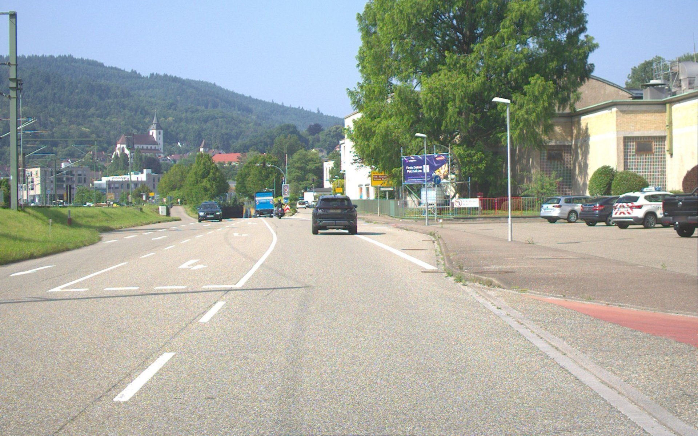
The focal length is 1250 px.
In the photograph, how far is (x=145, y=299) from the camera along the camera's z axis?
19.1 metres

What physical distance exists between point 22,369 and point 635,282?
11794mm

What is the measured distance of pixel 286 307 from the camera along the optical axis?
688 inches

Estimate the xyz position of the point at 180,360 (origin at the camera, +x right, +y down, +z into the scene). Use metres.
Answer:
(-1.58, 1.38, 11.79)

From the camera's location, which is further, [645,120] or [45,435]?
[645,120]

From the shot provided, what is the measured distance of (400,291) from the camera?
20.4 metres

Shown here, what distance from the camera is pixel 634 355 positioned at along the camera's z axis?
11.9 meters

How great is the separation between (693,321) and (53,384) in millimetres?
8138

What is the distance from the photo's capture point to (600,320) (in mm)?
15379

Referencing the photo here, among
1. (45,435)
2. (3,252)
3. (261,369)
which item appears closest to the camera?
(45,435)

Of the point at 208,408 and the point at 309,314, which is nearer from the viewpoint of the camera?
the point at 208,408

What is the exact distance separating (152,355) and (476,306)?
22.0 feet

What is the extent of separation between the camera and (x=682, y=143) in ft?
245

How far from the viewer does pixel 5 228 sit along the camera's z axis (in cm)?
4418

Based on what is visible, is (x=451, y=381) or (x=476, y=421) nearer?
(x=476, y=421)

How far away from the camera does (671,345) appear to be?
42.1 ft

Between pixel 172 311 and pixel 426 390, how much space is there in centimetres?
747

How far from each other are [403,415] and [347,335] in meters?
5.04

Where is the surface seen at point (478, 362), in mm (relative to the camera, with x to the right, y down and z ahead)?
(1241, 1392, 11684)

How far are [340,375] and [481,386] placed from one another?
128cm

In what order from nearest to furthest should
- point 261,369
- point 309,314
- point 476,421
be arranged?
1. point 476,421
2. point 261,369
3. point 309,314

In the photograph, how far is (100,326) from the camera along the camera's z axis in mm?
15060

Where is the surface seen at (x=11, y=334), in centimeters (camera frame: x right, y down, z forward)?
(-384, 138, 1427)
